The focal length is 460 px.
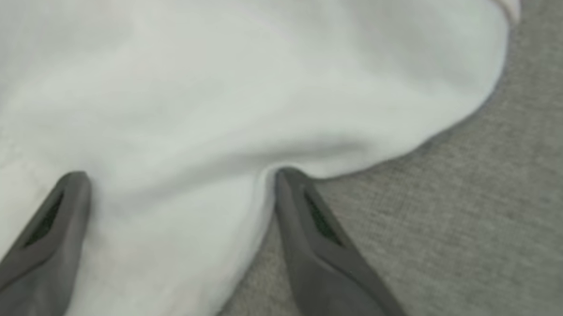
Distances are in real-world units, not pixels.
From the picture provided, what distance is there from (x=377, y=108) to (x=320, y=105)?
11mm

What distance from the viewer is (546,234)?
0.10 metres

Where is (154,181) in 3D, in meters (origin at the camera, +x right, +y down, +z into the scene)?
(-0.025, 0.005, 0.089)

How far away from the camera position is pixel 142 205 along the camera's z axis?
0.09 m

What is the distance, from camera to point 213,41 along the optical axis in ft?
0.32

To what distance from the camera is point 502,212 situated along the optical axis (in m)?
0.10

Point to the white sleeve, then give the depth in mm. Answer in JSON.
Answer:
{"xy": [176, 143], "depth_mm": 92}

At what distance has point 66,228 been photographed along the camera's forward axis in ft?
0.25

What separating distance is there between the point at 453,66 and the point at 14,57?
91mm

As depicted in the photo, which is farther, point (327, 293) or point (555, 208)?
point (555, 208)

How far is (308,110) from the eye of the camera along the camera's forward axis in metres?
0.10

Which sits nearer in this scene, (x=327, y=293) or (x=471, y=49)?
(x=327, y=293)

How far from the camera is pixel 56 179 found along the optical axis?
87mm

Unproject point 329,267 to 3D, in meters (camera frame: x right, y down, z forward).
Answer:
(0.007, 0.017, 0.079)

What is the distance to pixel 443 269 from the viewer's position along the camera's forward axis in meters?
0.09

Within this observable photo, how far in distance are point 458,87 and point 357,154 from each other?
0.02 m

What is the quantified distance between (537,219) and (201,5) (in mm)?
78
